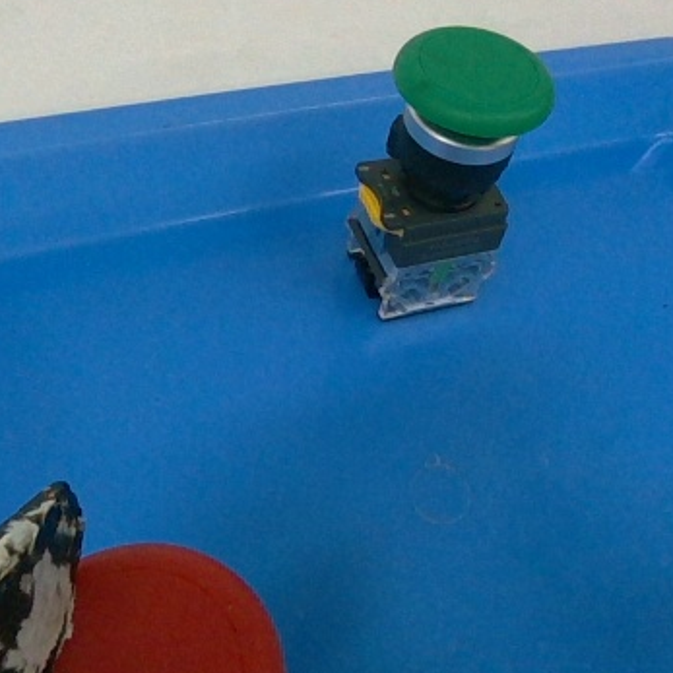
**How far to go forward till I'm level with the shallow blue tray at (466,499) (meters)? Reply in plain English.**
About 0.074 m along the axis.

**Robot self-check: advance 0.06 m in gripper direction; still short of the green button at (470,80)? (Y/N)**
Y

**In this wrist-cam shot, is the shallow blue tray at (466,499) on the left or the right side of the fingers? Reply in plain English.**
Looks like right.

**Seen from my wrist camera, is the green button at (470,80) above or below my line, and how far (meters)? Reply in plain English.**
Moving 0.030 m up aligns it.

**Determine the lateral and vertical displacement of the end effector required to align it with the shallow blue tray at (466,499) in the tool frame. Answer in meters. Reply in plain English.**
Move the gripper 0.025 m right and 0.067 m down.

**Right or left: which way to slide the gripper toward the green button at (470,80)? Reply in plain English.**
Right!

